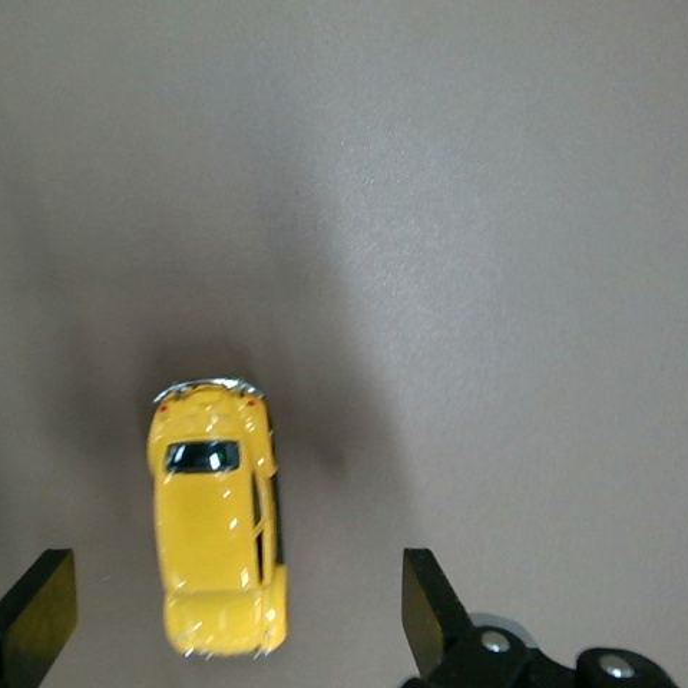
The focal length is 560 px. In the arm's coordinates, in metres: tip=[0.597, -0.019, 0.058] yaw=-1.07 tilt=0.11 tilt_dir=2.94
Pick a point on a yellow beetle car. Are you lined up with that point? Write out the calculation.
Yellow beetle car: at (218, 523)
Spot straight below the gripper: (251, 515)
Offset right in the image ≈ -0.011 m
Offset up in the image ≈ -0.003 m
Image right, in the arm's axes = (cos(yaw), sin(yaw)) = (cos(-1.07), sin(-1.07)) = (0.480, -0.877)
Image up, in the arm's axes = (-sin(yaw), cos(yaw)) = (0.877, 0.480)
Move = offset right · image right + offset up · image up = -0.011 · (0.480, -0.877) + (-0.003) · (0.877, 0.480) = (-0.008, 0.008) m
New position = tip + move = (0.597, -0.019) + (-0.008, 0.008) = (0.589, -0.011) m
Distance to move = √((-0.008)² + 0.008²) = 0.011 m
Lined up (within 0.02 m)? 0.011 < 0.02, so yes
